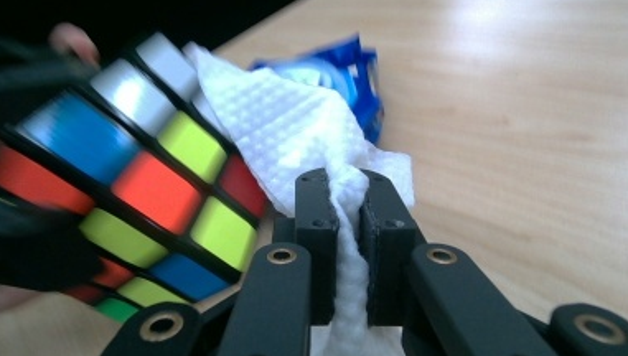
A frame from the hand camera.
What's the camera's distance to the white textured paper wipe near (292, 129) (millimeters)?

The camera is 139 mm from the white textured paper wipe near (292, 129).

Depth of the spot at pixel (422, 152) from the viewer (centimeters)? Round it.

It's about 26 cm away.

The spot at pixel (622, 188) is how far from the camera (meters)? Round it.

Estimated at 0.20 m.

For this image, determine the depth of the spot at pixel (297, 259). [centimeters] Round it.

Depth: 7 cm.

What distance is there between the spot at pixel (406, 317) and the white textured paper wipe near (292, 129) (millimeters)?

I get 84 mm.

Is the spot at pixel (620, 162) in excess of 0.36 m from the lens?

nope

